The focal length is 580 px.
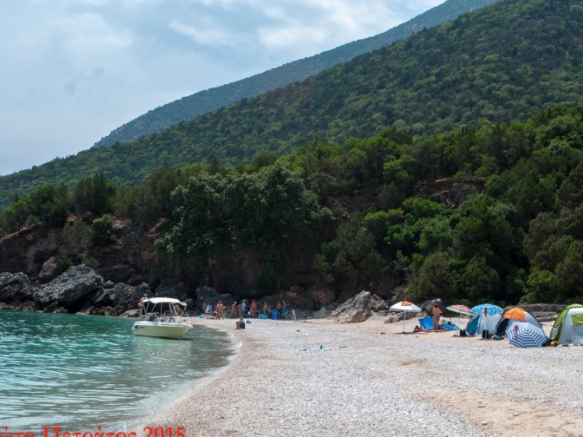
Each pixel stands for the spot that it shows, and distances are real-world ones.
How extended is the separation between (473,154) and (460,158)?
4.19 feet

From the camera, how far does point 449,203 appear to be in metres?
50.8

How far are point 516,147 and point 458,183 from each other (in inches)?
223

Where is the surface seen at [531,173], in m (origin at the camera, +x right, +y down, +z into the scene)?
(17.17, -3.24, 41.04)

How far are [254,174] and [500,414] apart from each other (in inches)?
1873

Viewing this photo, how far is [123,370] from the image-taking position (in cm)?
1847

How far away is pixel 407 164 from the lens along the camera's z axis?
53391 mm

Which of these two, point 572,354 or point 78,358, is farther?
point 78,358

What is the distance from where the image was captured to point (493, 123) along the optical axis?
242 feet

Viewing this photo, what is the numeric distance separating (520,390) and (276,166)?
42.8 m

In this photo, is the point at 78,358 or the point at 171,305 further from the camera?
the point at 171,305

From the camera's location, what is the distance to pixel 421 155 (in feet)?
176

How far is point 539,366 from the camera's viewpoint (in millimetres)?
14289

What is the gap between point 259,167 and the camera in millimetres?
64191

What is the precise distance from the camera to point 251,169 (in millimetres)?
63762

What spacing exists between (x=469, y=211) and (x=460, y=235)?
348cm

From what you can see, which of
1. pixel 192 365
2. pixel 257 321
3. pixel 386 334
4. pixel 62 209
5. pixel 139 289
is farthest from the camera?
pixel 62 209

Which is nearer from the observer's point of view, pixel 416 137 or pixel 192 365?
pixel 192 365

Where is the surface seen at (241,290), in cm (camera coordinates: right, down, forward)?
(-483, 693, 5564)

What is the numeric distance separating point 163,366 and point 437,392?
10536 mm

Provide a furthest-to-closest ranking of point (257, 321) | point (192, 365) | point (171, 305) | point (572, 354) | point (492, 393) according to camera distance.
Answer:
point (257, 321) → point (171, 305) → point (192, 365) → point (572, 354) → point (492, 393)

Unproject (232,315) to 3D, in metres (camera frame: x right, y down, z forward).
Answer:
(-4.78, 7.91, 46.79)

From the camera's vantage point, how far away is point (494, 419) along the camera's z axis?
910 cm
